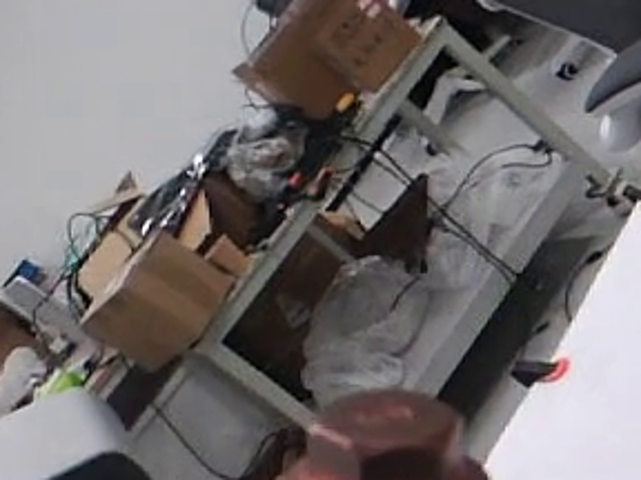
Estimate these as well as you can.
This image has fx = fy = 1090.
**Question:** need distance point [18, 161] to point [606, 145]
[meters] Roughly is fine.
**Answer:** 2.2 m

**Question:** Who's closer to the camera, point [14, 374] or point [54, 141]?
**Answer:** Point [14, 374]

**Question:** Could you figure out which of point [234, 385] and point [14, 236] is farther away?
**Answer:** Point [14, 236]

**Question:** Estimate the distance that separates point [54, 141] and point [14, 374]. [meters] Roughly is fine.
**Answer:** 0.8 m

**Question:** How far into the scene is point [18, 161], counting from the camera (meters)? Roughly is fine.
**Answer:** 3.3 m

**Question:** Taking depth into account, what's the distance between point [234, 385] and point [14, 236] (meters)? Roughly is fine.
**Answer:** 1.2 m

**Question:** For this image, determine the depth of point [606, 145]. [meters] Roughly is fine.
**Answer:** 1.6 m

